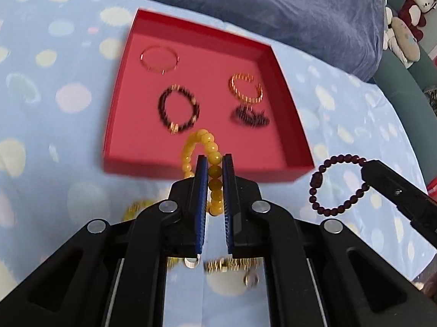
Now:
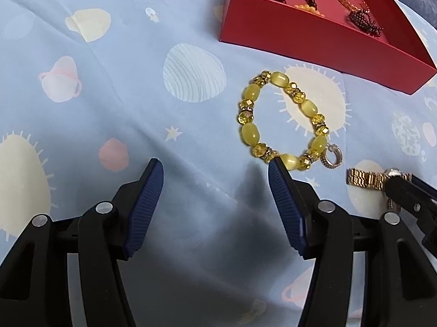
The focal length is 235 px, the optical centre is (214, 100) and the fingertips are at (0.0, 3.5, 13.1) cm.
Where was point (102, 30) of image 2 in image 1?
[21, 168]
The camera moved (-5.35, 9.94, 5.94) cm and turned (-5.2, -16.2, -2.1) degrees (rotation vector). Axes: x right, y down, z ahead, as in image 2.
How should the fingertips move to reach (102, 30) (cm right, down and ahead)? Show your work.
Same point in image 1: (21, 168)
Lens distortion: too large to triangulate
Estimated depth ≈ 16.7 cm
Right of the camera ≈ -8.9 cm
Down from the camera ≈ -5.6 cm
From the fingertips = (right, down, depth) - fingertips = (-8.9, -5.6, 16.7) - (0.0, 3.5, 13.1) = (-8.9, -9.1, 3.6) cm
Between the fingers? no
